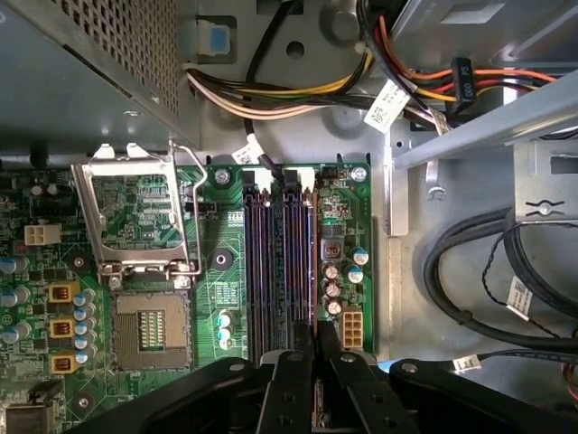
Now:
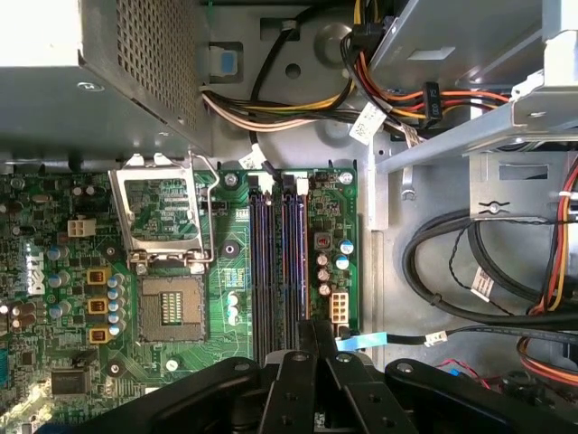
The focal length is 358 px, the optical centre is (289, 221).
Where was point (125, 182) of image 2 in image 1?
[94, 178]
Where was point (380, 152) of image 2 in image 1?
[398, 144]
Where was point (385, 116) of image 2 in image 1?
[408, 97]
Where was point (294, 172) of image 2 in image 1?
[298, 167]
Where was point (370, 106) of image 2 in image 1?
[391, 85]
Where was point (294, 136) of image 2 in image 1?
[297, 126]
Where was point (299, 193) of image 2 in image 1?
[303, 192]
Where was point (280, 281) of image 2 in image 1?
[281, 297]
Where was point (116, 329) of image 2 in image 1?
[84, 356]
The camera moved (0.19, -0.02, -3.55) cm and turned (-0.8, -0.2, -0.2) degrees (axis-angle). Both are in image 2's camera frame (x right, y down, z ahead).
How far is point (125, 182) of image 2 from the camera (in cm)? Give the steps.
Same point in image 1: (94, 178)
Lens distortion: small
Without the rotation = (94, 178) rotated by (0.8, 0.2, 0.2) degrees = (95, 172)
Shift in x = 95 - 125 = -30 px
Pixels from centre = 95 - 289 = -194 px
Depth = (focal length * move right - pixels from centre * move ahead) / shift = (358 * 0.19 - (-194) * (-3.55)) / (-30) = (68.02 - 688.7) / (-30) = -620.68 / (-30) = 20.7 cm
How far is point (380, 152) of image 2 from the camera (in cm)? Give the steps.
Same point in image 1: (398, 144)
Lens distortion: small
Without the rotation = (398, 144) rotated by (0.8, 0.2, 0.2) degrees = (400, 139)
Shift in x = 400 - 380 = 20 px
Pixels from centre = 400 - 289 = 111 px
Depth = (focal length * move right - pixels from centre * move ahead) / shift = (358 * 0.19 - 111 * (-3.55)) / 20 = (68.02 - (-394.05)) / 20 = 462.07 / 20 = 23.1 cm
